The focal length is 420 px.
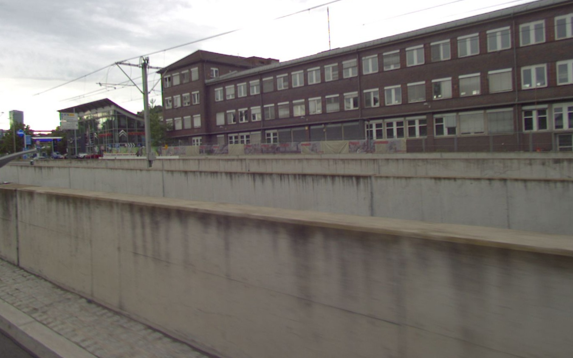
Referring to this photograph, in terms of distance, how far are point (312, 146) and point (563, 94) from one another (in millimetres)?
24650

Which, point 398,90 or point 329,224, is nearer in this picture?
point 329,224

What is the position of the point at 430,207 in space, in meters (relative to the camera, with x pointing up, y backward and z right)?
(-0.71, -11.47, 3.70)

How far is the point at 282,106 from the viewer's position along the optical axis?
58.3m

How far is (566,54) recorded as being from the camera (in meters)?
37.8

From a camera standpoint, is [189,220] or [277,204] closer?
[277,204]

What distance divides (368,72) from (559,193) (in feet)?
138

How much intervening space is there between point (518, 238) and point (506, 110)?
35.2 metres

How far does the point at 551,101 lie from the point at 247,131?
123ft

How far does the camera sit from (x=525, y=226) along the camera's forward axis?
10227mm

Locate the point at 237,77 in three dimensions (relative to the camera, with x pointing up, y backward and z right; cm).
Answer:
(1503, -6314, -754)

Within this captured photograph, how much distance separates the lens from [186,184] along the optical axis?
1777 centimetres

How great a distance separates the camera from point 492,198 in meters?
10.6

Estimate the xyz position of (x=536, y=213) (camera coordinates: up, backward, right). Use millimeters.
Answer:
(-724, -10032, 5528)

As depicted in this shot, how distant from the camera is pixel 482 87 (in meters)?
42.2

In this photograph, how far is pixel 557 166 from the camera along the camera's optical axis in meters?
18.6

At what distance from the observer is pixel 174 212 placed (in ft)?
60.5

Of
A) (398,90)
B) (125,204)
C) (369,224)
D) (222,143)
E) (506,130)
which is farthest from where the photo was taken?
(222,143)

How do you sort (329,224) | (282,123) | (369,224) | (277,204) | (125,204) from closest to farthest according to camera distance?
(369,224) → (329,224) → (277,204) → (125,204) → (282,123)

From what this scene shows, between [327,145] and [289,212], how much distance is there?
119 feet

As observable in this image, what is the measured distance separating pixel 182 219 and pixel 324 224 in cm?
737

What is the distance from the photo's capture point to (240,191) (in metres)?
15.8
